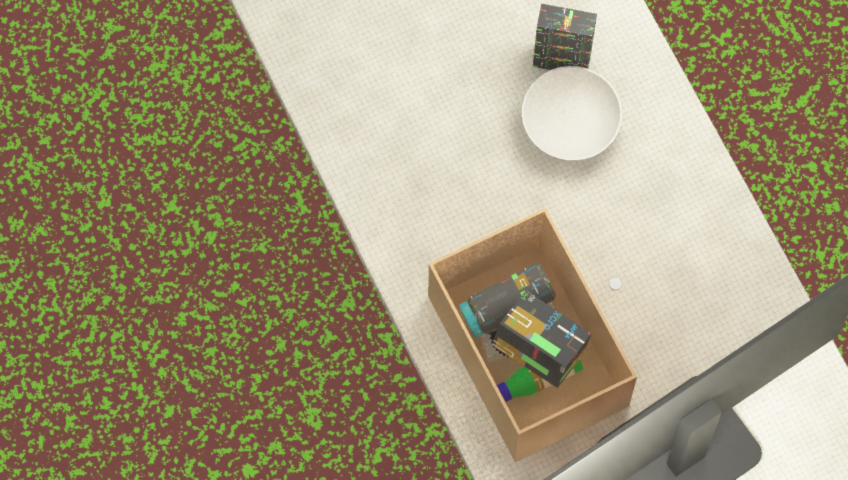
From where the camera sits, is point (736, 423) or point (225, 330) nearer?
point (736, 423)

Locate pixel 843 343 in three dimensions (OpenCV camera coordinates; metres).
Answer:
(0.796, 0.196, 5.655)

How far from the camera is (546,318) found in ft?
14.716

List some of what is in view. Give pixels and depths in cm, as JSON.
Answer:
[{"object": "jar", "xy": [504, 298], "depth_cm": 455.5}, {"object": "box", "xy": [563, 37], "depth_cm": 467.1}]

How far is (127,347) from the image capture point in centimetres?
564.7

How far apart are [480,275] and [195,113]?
125.6 cm

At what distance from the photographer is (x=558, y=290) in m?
4.693

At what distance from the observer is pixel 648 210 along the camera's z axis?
186.55 inches

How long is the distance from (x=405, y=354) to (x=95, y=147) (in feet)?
2.399

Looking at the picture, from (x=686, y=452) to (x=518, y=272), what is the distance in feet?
1.262

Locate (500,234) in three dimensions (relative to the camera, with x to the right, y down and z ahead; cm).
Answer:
(11.7, -0.8, 455.7)

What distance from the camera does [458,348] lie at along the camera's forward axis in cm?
463.4

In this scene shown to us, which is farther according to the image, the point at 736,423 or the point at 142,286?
the point at 142,286

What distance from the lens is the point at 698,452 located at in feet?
14.842

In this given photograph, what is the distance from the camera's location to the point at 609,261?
4712 millimetres

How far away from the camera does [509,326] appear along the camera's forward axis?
446.9cm

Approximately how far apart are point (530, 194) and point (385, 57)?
0.329 meters

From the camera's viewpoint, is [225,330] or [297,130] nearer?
[297,130]
